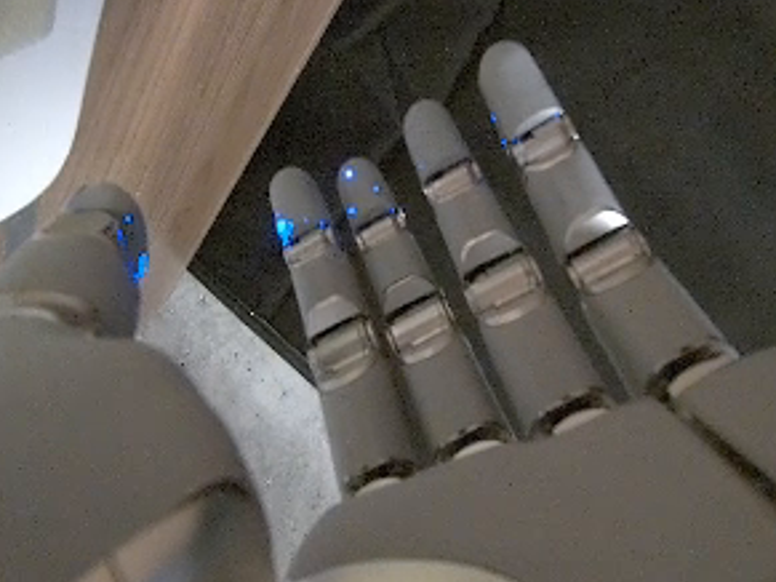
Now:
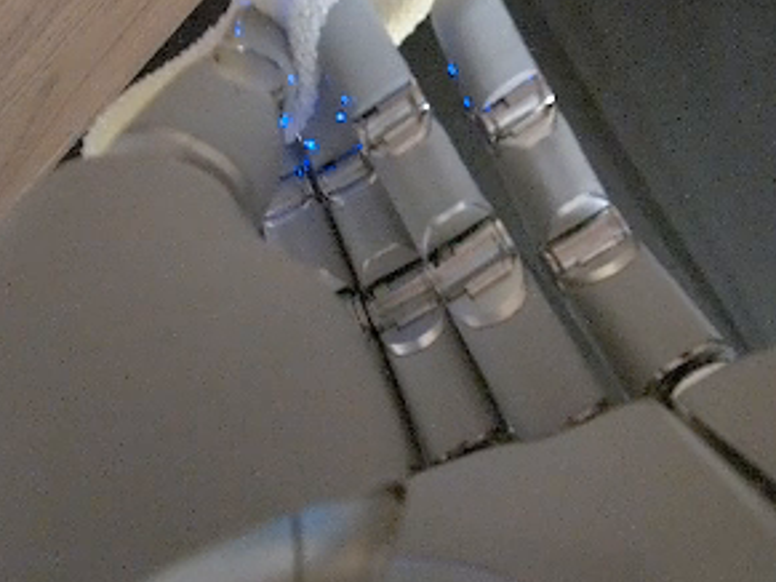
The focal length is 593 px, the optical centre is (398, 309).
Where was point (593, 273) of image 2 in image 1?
moved
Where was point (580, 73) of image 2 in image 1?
out of view
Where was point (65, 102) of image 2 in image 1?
out of view
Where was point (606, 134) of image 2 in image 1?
out of view
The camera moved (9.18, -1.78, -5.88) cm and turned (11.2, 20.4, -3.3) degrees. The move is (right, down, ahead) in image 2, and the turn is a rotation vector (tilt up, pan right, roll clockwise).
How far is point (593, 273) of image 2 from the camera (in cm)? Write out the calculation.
Match in image 1: it moved, so can't triangulate
Depth by eye ~ 10.7 cm
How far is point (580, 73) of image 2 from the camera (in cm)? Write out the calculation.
Match in image 1: out of view, so can't triangulate
Depth by eye ~ 37.8 cm
